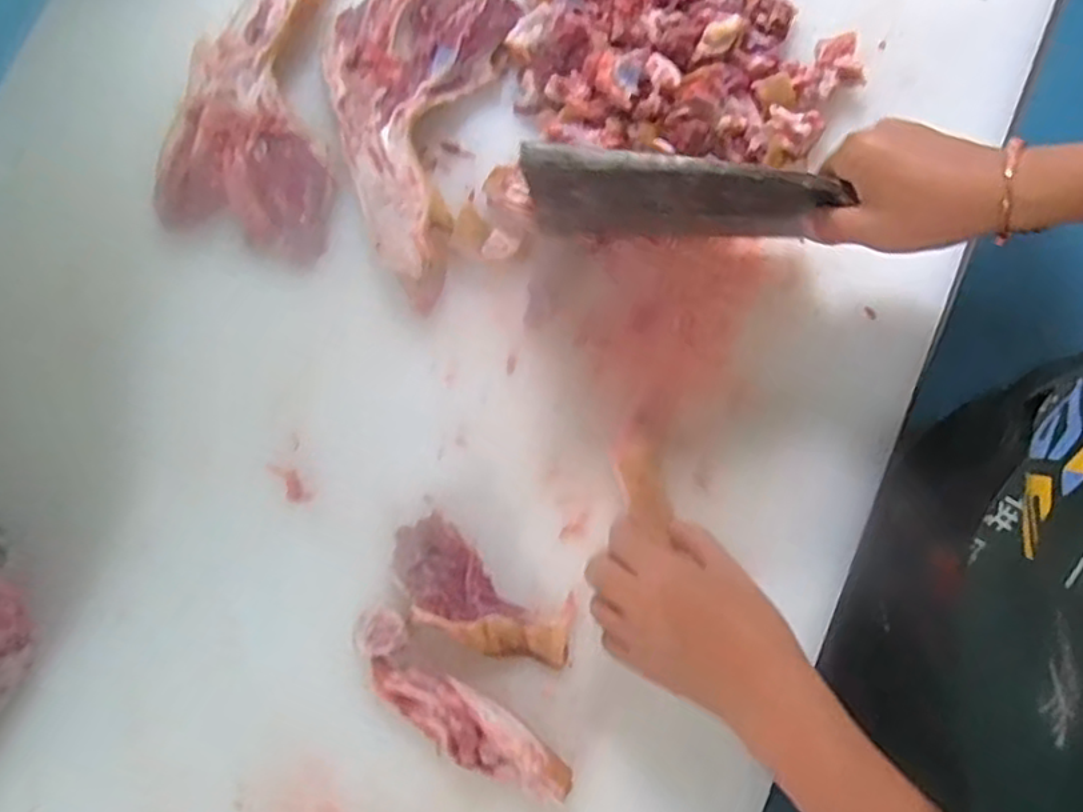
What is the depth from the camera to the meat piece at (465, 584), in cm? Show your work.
Edge pixels: (395, 547), (568, 656)
Actual span parallel to the image plane ~ 14.5 cm
Span in pixels = sqrt((568 - 395)**2 + (656 - 547)**2) = 204 px
Focal length ~ 800 px
Distance = focal length * actual span / span in pixels = 800 * 14.5 / 204 = 56.9 cm
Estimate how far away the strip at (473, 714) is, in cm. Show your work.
Edge pixels: (359, 625), (561, 801)
Actual span parallel to the image plane ~ 18.4 cm
Span in pixels = sqrt((561 - 359)**2 + (801 - 625)**2) = 268 px
Distance = focal length * actual span / span in pixels = 800 * 18.4 / 268 = 54.9 cm
